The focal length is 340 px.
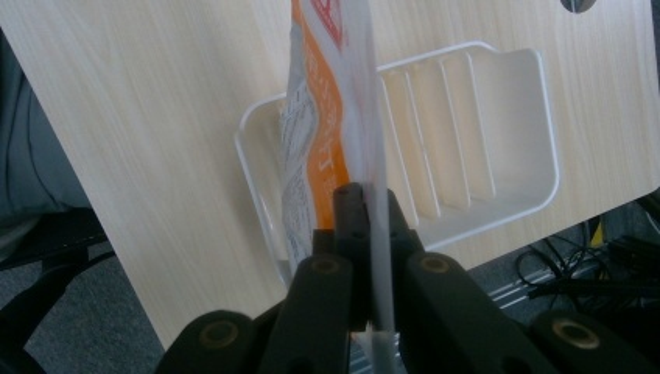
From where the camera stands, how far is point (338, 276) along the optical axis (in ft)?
0.23

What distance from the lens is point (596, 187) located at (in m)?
0.39

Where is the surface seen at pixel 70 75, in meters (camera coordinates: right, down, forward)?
(-0.214, -0.092, 0.278)

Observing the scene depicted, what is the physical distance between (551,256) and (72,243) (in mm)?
1144

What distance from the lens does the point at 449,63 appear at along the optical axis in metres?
0.29

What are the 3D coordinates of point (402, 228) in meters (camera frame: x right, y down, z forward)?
(0.019, 0.011, 0.086)

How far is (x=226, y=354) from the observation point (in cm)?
5.1

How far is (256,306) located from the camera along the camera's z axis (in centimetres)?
34.1

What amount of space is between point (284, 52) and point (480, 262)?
30.2 cm

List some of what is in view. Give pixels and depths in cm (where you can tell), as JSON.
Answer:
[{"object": "rack", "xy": [469, 117], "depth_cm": 29.6}, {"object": "pouch", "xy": [316, 148]}]

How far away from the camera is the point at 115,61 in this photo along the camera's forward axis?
28.2cm

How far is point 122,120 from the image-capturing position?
0.29 m

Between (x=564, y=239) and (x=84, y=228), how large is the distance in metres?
1.15

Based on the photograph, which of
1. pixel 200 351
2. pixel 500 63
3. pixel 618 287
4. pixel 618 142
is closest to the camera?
pixel 200 351

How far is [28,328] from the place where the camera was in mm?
384

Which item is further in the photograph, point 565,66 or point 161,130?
point 565,66

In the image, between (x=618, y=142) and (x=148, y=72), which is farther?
(x=618, y=142)

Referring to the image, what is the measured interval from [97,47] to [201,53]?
8.3cm
